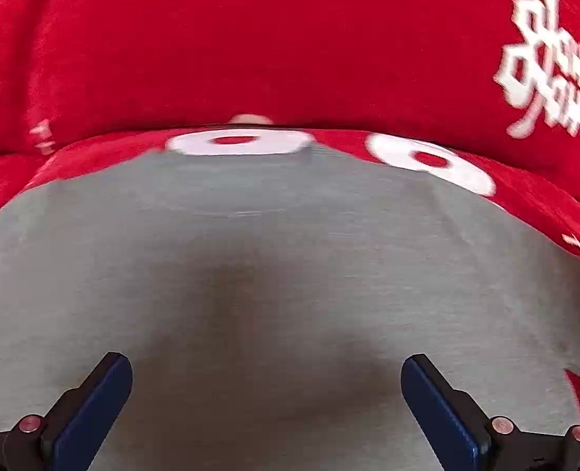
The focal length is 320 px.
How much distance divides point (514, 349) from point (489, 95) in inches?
9.61

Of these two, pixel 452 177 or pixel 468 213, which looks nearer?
pixel 468 213

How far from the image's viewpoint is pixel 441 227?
0.723 feet

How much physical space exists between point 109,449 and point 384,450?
0.422 ft

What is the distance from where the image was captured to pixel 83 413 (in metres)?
0.06

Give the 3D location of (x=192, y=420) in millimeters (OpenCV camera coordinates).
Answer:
(-43, 83, 124)

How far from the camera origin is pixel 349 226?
213 mm

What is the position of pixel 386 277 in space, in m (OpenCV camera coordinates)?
(0.059, 0.025, 0.188)

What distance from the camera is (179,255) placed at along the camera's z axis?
0.615 ft

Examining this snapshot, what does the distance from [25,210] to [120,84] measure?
14.5 cm

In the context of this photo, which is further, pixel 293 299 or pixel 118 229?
pixel 118 229

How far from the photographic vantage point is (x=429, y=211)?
23.1 cm

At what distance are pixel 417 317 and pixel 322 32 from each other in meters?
0.23

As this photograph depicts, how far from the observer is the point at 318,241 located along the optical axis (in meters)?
0.20

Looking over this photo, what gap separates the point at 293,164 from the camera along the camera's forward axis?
0.847ft

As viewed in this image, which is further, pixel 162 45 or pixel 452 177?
pixel 452 177

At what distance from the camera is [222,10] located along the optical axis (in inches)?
8.36
